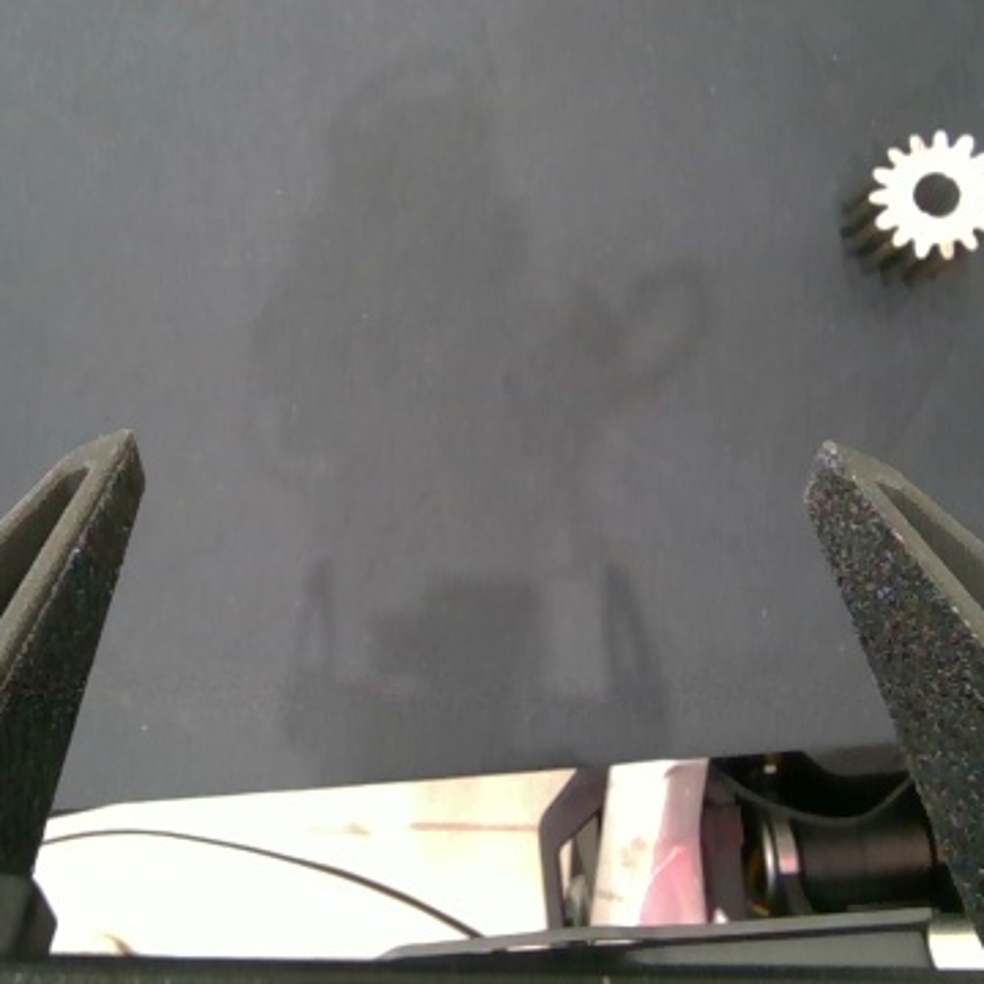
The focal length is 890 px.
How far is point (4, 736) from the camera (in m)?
0.080
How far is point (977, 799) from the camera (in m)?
0.087
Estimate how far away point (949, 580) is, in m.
0.094
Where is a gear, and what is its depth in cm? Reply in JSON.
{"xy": [922, 220], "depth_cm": 28.7}
